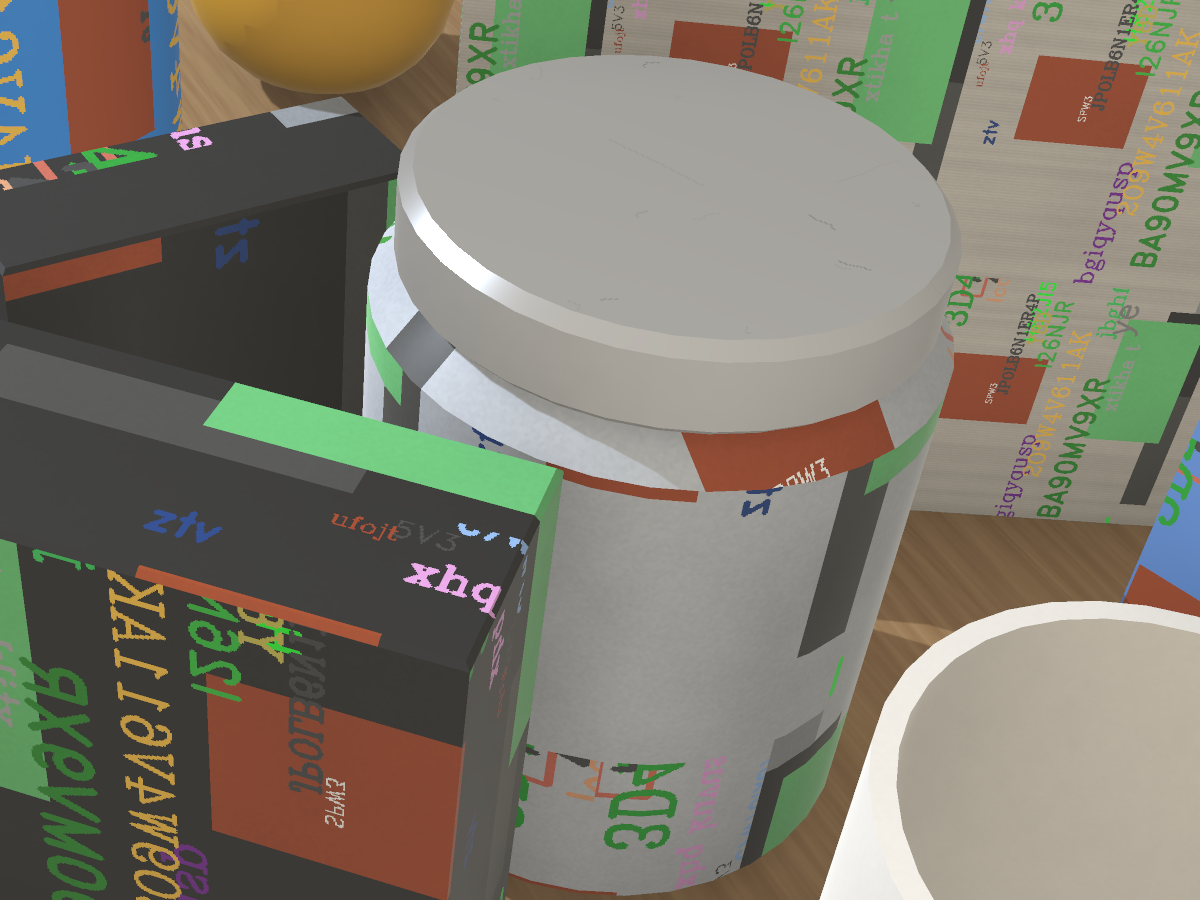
**Question:** What's the length of the vector from the jar located at (683,421) to the spot at pixel (190,240)?
(A) 3.6 centimetres
(B) 9.8 centimetres
(C) 6.0 centimetres
(D) 2.2 centimetres
**Answer:** B

**Question:** Which of the jar located at (683,421) and the spot at pixel (190,240) is at the greater distance from the camera?
(A) the spot at pixel (190,240)
(B) the jar located at (683,421)
**Answer:** A

**Question:** Which is at less depth: the spot at pixel (370,639) or the spot at pixel (602,421)?
(A) the spot at pixel (602,421)
(B) the spot at pixel (370,639)
**Answer:** B

**Question:** I need to know: is the spot at pixel (238,857) nearer the camera than the spot at pixel (1147,194) is?
(A) Yes
(B) No
**Answer:** A

**Question:** Now determine: the spot at pixel (677,193) or the spot at pixel (902,122), which is farther from the camera?
(A) the spot at pixel (902,122)
(B) the spot at pixel (677,193)
**Answer:** A

**Question:** Measure the straight-line distance from the spot at pixel (602,421) to the spot at pixel (1147,194).
(A) 21.4 centimetres
(B) 14.6 centimetres
**Answer:** B

